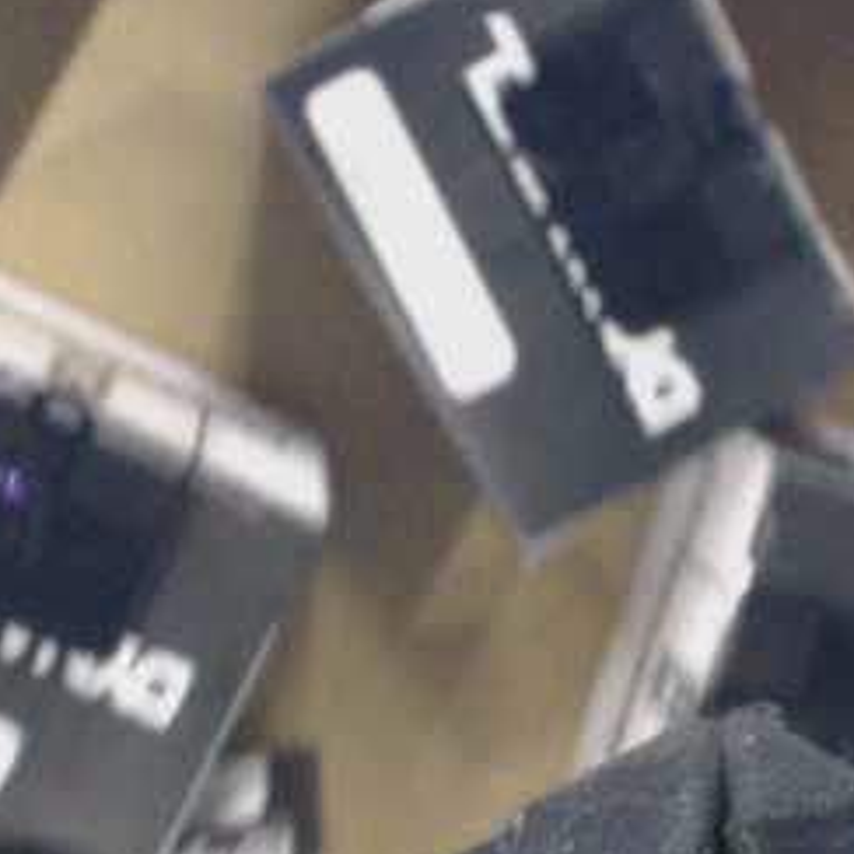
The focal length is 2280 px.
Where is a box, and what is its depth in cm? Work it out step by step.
Pixel: (572, 201)
Edges: (376, 303), (758, 112)
Size in the image = √((758 − 376)² + (303 − 112)²) = 427 px
Real size ≈ 4.6 cm
Distance from the camera = focal length × real size ÷ size in the image = 2280 × 4.6 ÷ 427 = 24.6 cm
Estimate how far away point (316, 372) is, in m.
0.300
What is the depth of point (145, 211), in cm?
29.1
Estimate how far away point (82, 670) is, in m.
0.254
